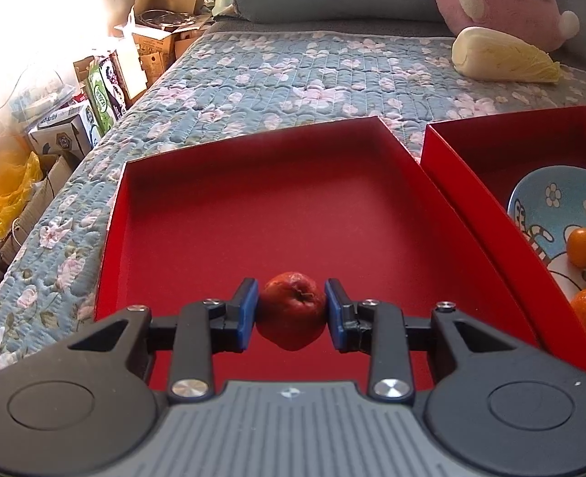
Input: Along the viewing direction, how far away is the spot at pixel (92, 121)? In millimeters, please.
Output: 923 mm
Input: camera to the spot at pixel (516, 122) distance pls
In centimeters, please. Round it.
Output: 25 cm
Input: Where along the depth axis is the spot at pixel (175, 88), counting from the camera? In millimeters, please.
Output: 439 mm
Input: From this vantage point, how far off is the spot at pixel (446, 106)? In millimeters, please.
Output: 369 mm
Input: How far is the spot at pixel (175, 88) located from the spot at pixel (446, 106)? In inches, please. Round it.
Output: 15 in
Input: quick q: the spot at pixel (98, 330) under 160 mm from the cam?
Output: yes
